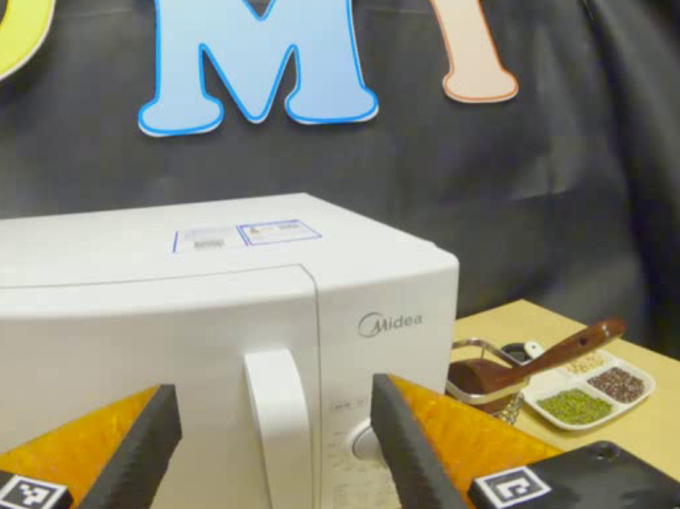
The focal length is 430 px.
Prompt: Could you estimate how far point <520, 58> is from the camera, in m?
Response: Around 0.717 meters.

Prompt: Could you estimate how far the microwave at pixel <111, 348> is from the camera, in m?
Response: Around 0.158 meters.

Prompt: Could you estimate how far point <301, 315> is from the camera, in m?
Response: Around 0.182 meters.

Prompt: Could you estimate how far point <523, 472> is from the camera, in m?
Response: Around 0.081 meters.

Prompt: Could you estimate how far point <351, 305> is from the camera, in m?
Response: Around 0.189 meters.

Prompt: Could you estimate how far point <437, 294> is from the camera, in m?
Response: Around 0.206 meters.

